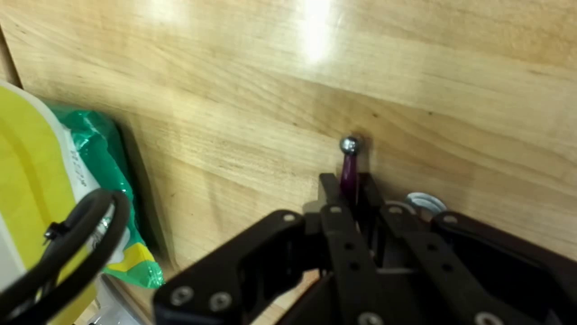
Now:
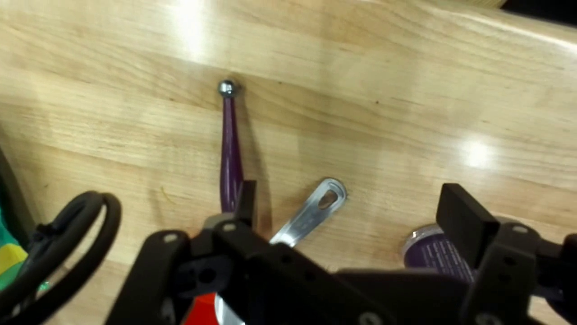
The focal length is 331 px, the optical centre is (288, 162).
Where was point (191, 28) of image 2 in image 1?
[326, 45]
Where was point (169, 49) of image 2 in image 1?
[299, 69]
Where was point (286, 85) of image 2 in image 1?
[436, 117]
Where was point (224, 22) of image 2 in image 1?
[366, 38]
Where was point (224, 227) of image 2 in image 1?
on the gripper
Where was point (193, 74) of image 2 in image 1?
[321, 98]
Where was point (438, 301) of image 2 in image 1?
on the gripper
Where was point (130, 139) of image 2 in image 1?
[248, 162]
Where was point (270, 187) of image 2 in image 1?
hidden
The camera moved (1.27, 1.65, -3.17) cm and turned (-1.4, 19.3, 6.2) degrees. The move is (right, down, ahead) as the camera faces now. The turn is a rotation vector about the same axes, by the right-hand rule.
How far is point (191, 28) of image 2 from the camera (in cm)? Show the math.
Same point in image 1: (326, 45)
Lens distortion: small
Corrected for the turn = (326, 45) rotated by (1.4, -19.3, -6.2) degrees = (199, 35)
Disparity in x = 199 − 191 = 8 px, too small to triangulate
Estimated depth ≈ 18.0 cm
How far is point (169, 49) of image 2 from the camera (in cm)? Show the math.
Same point in image 1: (299, 69)
Lens distortion: small
Corrected for the turn = (299, 69) rotated by (1.4, -19.3, -6.2) degrees = (173, 61)
Disparity in y = 61 − 49 = 12 px
Pixels from centre = 61 − 162 = -101 px
Depth = (focal length × move down − pixels from centre × move ahead) ÷ disparity = (331 × 1.65 − (-101) × (-3.17)) ÷ 12 = (546.15 − 320.17) ÷ 12 = 225.98 ÷ 12 = 18.8 cm
